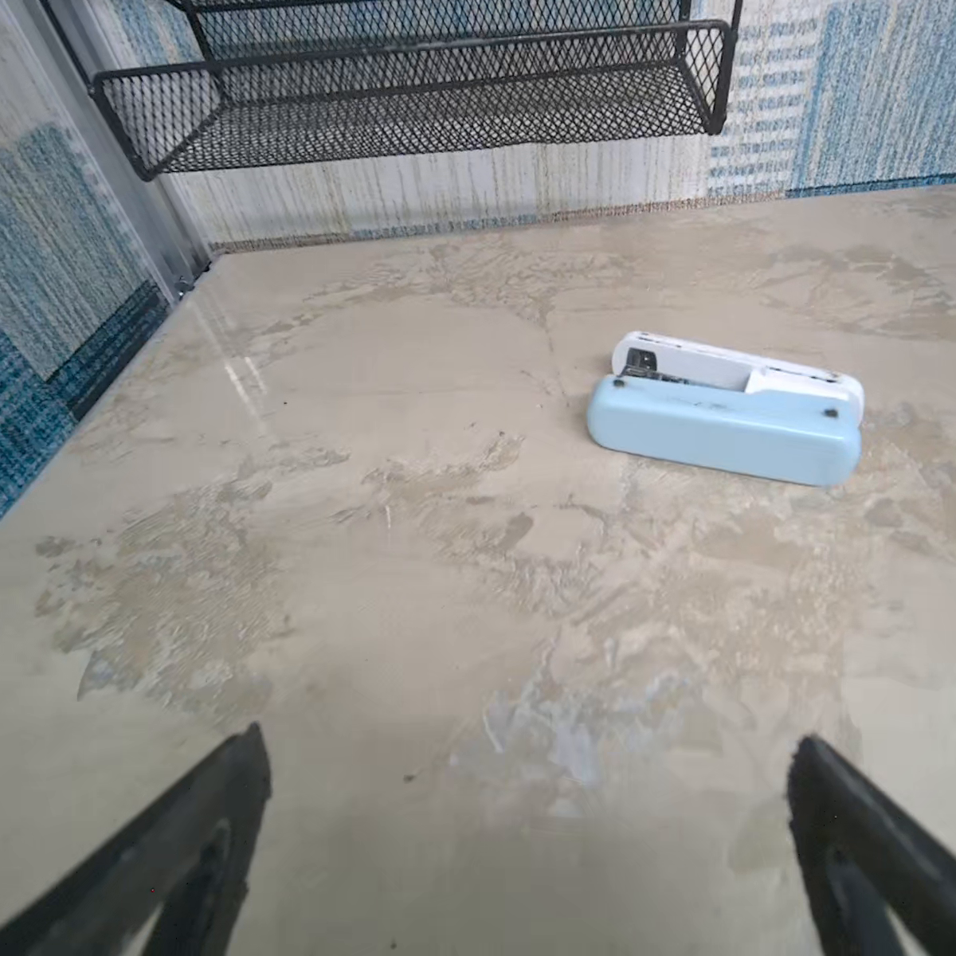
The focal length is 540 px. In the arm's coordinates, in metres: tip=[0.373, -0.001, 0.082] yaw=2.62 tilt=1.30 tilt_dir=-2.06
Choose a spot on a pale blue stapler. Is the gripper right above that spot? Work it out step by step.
Pale blue stapler: at (722, 419)
Spot straight below the gripper: (546, 875)
Error right in the picture ≈ 0.075 m
Error up in the picture ≈ 0.128 m
Picture right, in the arm's axes = (cos(yaw), sin(yaw)) = (cos(2.62), sin(2.62)) = (-0.867, 0.498)
Picture up, in the arm's axes = (-sin(yaw), cos(yaw)) = (-0.498, -0.867)
Move = error right · picture right + error up · picture up = 0.075 · (-0.867, 0.498) + 0.128 · (-0.498, -0.867) = (-0.129, -0.074) m
Goal = tip + move = (0.373, -0.001) + (-0.129, -0.074) = (0.244, -0.075) m
Distance to move = √((-0.129)² + (-0.074)²) = 0.149 m
Lined up (within 0.02 m)? 0.149 ≥ 0.02, so no
